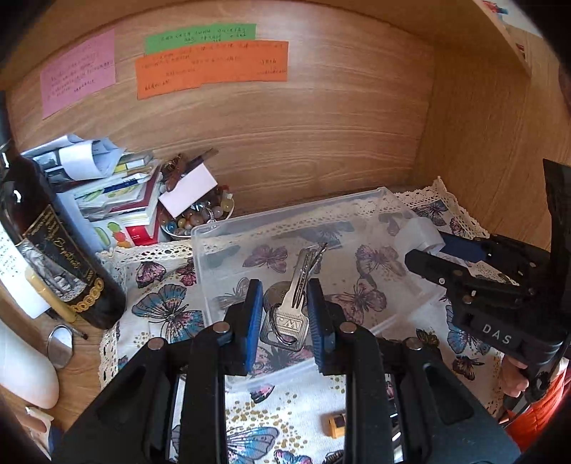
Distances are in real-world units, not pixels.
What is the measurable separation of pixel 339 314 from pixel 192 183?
22.5cm

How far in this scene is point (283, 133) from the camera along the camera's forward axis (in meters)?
0.314

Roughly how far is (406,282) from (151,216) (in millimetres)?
331

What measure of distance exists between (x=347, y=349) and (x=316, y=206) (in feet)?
0.642

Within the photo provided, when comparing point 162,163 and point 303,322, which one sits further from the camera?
point 162,163

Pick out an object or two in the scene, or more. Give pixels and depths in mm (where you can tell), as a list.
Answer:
- dark wine bottle [53,264]
- clear plastic box [221,228]
- adapter [419,237]: 148 mm

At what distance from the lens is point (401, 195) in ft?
1.214

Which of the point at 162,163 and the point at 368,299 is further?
the point at 162,163

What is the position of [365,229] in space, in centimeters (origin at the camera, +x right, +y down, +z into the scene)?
(12.4, -0.2, 32.7)

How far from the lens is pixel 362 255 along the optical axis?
0.288 metres

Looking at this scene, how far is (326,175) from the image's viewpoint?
15.35 inches

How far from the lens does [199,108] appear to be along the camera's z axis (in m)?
0.248

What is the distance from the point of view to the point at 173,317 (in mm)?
201

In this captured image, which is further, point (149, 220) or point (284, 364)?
point (149, 220)

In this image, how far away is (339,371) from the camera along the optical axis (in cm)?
6.5

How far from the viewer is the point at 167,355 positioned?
0.061m

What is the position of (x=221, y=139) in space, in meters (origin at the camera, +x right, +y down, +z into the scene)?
(-0.092, -0.131, 0.289)

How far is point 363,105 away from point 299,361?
0.382 metres
